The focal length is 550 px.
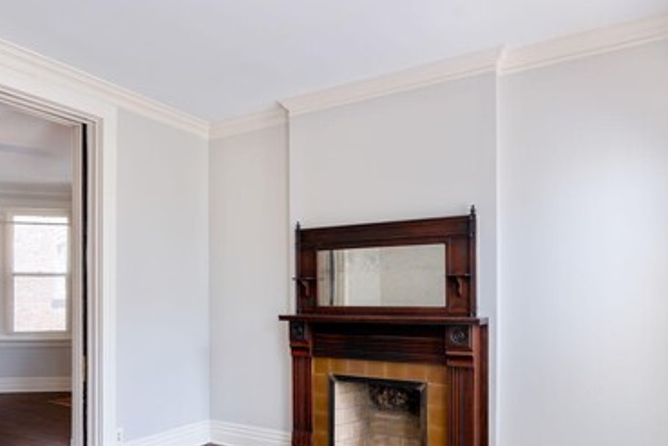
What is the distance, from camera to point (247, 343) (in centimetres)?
430

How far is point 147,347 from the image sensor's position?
12.7 feet

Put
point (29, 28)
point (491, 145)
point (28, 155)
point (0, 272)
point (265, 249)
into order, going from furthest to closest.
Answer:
1. point (0, 272)
2. point (28, 155)
3. point (265, 249)
4. point (491, 145)
5. point (29, 28)

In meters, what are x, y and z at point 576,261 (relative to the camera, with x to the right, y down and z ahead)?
(1.36, 0.24, 3.26)

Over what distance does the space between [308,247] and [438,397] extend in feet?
4.51

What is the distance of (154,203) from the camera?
408 cm

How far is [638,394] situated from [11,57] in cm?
398

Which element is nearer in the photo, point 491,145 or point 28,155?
point 491,145

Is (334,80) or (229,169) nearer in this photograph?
(334,80)

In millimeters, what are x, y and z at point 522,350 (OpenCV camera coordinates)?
(1111, 775, 3336)

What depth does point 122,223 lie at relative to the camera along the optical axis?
12.4 feet

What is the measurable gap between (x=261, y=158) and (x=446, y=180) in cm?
154

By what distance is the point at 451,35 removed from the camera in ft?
10.8

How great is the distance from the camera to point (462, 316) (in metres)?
3.37

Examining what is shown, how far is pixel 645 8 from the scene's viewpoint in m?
3.08

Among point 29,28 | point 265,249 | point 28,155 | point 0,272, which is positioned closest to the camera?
point 29,28

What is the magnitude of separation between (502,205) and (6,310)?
6018 millimetres

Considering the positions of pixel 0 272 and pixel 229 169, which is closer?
pixel 229 169

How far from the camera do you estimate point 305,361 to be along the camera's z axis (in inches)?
151

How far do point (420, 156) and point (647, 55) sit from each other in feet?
4.20

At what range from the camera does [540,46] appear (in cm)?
345

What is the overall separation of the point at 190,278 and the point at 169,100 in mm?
1383

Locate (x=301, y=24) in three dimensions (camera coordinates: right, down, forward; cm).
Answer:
(-19, -104, 306)
